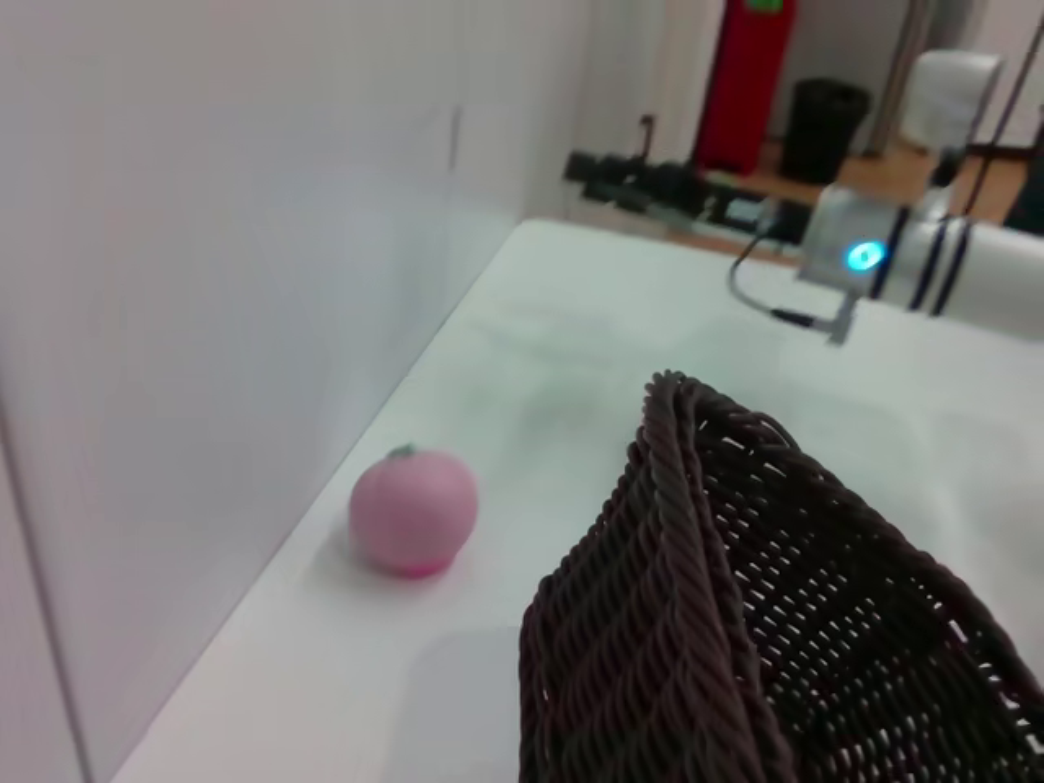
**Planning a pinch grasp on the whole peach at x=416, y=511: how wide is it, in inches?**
roughly 2.4 inches

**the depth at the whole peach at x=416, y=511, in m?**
roughly 0.473 metres

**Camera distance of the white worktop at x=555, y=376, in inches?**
roughly 25.8 inches

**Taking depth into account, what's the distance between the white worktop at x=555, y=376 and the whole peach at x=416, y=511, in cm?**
roughly 20.8 centimetres

